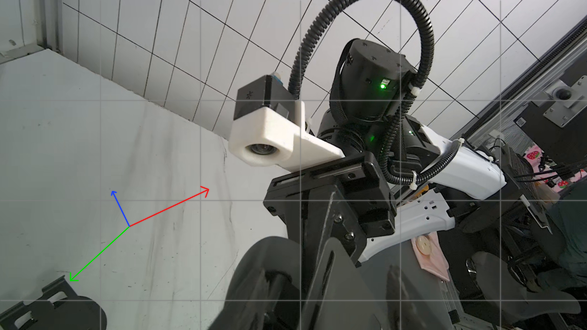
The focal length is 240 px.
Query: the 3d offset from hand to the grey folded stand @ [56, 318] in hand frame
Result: left 32.2 cm, down 22.9 cm, forward 11.0 cm
